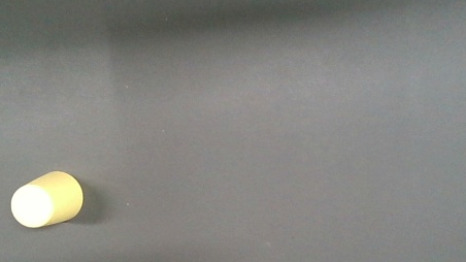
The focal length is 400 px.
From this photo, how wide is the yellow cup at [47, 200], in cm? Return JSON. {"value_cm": 6.6}
